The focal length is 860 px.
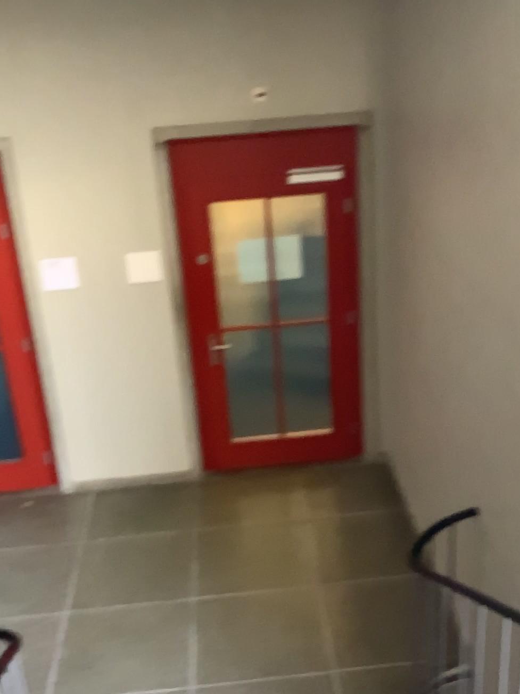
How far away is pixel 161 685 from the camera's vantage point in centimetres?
435

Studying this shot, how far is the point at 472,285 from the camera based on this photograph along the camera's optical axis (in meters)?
3.77

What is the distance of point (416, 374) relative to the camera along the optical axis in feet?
16.2

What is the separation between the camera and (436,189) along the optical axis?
4217 mm

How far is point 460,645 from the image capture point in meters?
3.52

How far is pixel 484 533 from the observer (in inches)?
153

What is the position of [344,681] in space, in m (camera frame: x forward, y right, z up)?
(4.27, 0.42, -1.66)

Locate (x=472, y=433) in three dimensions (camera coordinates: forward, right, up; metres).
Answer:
(3.96, 0.98, -0.40)

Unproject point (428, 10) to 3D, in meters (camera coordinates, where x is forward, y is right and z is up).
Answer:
(4.02, 0.79, 1.57)

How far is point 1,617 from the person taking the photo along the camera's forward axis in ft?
15.8

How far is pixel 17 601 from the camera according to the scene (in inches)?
195

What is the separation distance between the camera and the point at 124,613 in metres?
4.86
